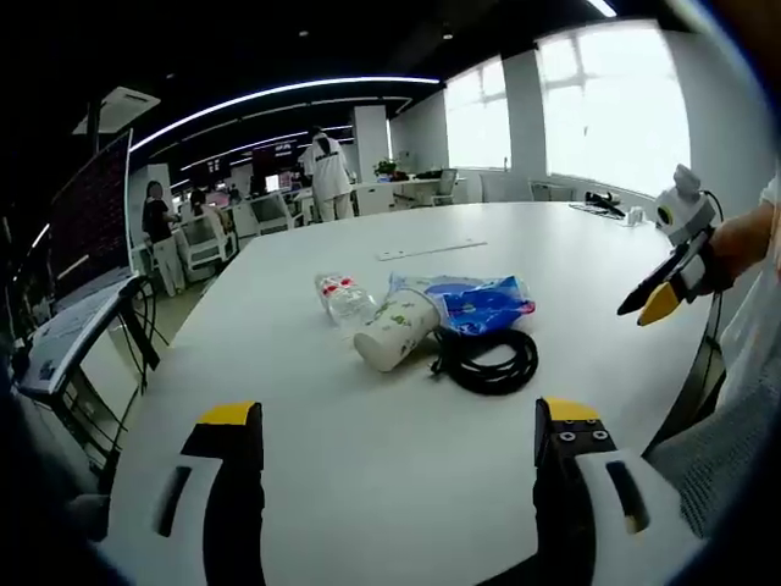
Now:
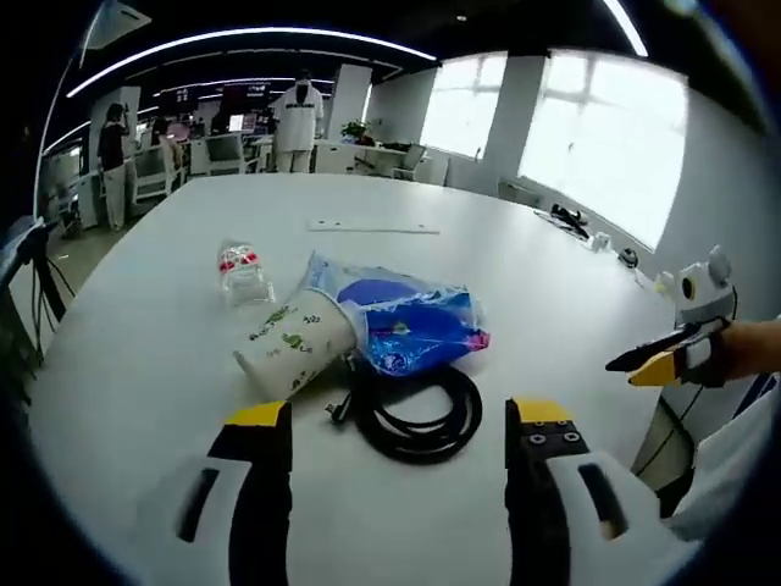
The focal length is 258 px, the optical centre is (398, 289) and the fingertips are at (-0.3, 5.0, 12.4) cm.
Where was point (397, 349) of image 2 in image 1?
[469, 320]
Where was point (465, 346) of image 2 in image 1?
[518, 311]
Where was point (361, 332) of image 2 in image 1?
[443, 311]
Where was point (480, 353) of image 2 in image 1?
[531, 316]
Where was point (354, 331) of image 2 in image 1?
[438, 311]
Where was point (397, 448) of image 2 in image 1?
[481, 384]
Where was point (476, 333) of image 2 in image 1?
[525, 303]
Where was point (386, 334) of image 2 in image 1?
[459, 313]
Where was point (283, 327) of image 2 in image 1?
[389, 313]
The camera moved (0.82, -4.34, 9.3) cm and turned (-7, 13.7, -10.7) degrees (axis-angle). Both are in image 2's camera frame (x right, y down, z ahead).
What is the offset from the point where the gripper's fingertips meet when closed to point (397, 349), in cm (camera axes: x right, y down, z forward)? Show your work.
Match in image 1: (469, 320)
Lens distortion: small
Corrected for the turn = (469, 320) rotated by (7, -13.7, 10.7) degrees = (402, 294)
Shift in y = 294 - 349 = -55 px
Pixels from centre = 294 - 289 = 5 px
Depth = (focal length × move down - pixels from centre × move ahead) / shift = (258 × (-4.34) - 5 × 9.3) / (-55) = (-1119.72 - 46.5) / (-55) = -1166.22 / (-55) = 21.2 cm
Right of the camera = (x - centre x) × depth / focal length = (397 - 398) × 21.2 / 258 = -0.1 cm
Down from the camera = (y - centre y) × depth / focal length = (349 - 289) × 21.2 / 258 = 4.9 cm
From the fingertips = (right, down, depth) - fingertips = (-0.1, 4.9, 21.2) - (-0.3, 5.0, 12.4) = (0.2, -0.1, 8.8) cm
If I closed now, would that point be between the fingertips? no
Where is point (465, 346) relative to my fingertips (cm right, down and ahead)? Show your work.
Match in image 1: (518, 311)
Lens distortion: small
Corrected for the turn = (518, 311) rotated by (7, -13.7, 10.7) degrees = (446, 294)
Shift in y = 294 - 346 = -52 px
Pixels from centre = 294 - 289 = 5 px
Depth = (focal length × move down - pixels from centre × move ahead) / shift = (258 × (-4.34) - 5 × 9.3) / (-52) = (-1119.72 - 46.5) / (-52) = -1166.22 / (-52) = 22.4 cm
Right of the camera ≈ 6.1 cm
Down from the camera ≈ 5.1 cm
From the fingertips = (right, down, depth) - fingertips = (6.1, 5.1, 22.4) - (-0.3, 5.0, 12.4) = (6.4, 0.1, 10.0) cm
If I closed now, would that point be between the fingertips? no
